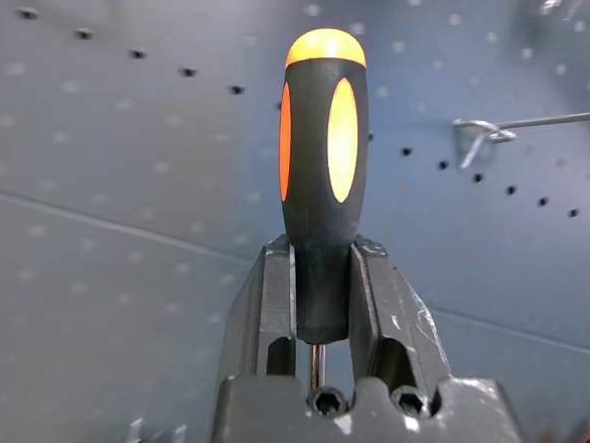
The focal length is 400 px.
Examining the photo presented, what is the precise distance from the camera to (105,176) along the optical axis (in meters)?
0.201

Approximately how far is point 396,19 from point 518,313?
0.659ft

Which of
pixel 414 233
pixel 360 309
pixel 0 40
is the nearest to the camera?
pixel 360 309

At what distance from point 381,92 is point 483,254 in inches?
4.74

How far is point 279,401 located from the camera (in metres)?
0.060

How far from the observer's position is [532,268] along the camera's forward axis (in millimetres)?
260

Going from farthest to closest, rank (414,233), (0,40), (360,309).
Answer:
(414,233) → (0,40) → (360,309)

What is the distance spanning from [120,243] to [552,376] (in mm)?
301

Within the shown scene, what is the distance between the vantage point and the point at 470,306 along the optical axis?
0.257 m

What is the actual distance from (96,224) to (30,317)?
61 mm

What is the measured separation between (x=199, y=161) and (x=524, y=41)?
0.196 metres

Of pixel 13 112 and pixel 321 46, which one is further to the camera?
pixel 13 112

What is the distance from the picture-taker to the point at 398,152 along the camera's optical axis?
22.8cm

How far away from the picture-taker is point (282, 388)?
0.062 meters

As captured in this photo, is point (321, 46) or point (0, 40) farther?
point (0, 40)

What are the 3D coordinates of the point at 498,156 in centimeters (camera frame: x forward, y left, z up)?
(24.0, -12.3, 3.9)

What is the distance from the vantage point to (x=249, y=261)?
223 mm

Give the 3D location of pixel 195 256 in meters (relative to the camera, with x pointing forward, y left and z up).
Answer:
(0.217, 0.054, -0.019)

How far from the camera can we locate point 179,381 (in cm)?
22.8

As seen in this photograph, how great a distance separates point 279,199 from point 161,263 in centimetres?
7.2

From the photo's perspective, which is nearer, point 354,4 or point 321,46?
point 321,46

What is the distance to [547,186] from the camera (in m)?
0.250

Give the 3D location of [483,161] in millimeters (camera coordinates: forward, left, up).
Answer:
(238, -113, 36)
